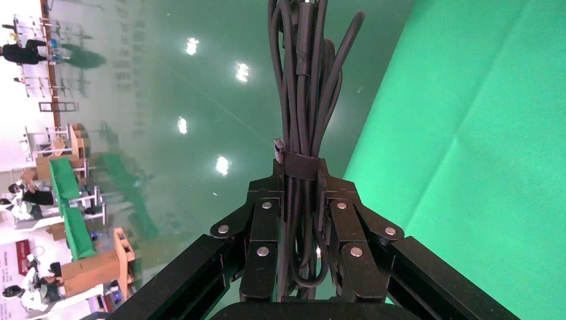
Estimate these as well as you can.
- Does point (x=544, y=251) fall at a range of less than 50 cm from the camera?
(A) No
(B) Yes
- B
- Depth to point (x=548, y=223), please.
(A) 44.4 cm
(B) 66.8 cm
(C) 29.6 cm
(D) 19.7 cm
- C
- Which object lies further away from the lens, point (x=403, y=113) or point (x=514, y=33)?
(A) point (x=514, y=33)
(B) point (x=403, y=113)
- B
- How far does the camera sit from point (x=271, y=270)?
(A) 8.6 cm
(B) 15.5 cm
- A
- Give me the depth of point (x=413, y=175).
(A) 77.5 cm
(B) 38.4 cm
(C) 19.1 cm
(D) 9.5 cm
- B
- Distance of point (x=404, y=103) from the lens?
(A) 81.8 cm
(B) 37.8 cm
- B
